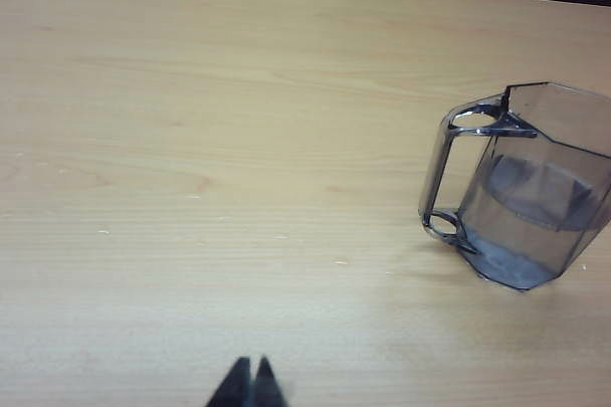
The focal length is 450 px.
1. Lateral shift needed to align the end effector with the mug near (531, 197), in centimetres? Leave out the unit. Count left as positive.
-13.1
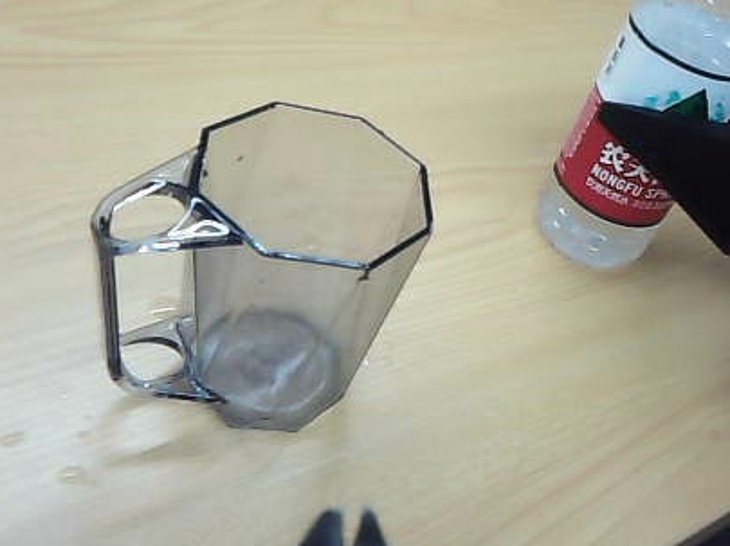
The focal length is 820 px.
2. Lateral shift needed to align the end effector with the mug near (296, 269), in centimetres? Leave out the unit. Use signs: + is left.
3.2
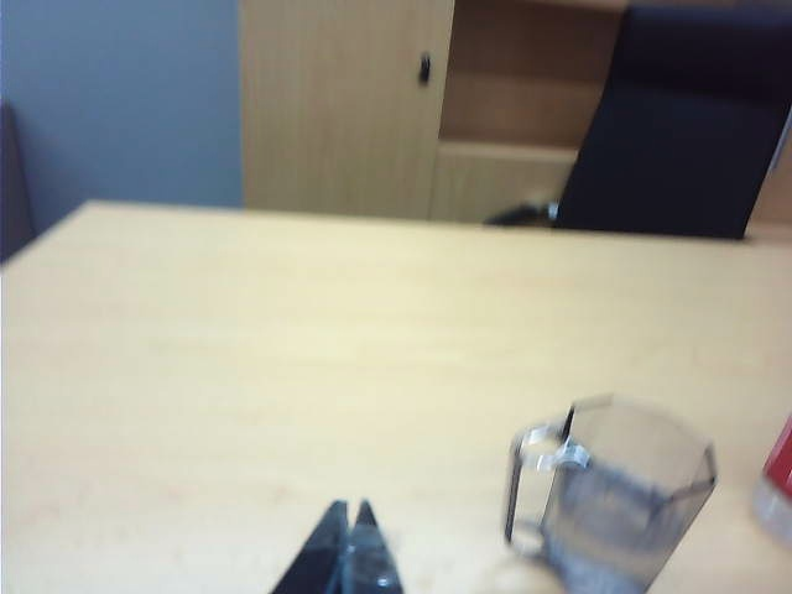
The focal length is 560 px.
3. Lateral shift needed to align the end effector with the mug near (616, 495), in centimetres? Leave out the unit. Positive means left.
-11.7
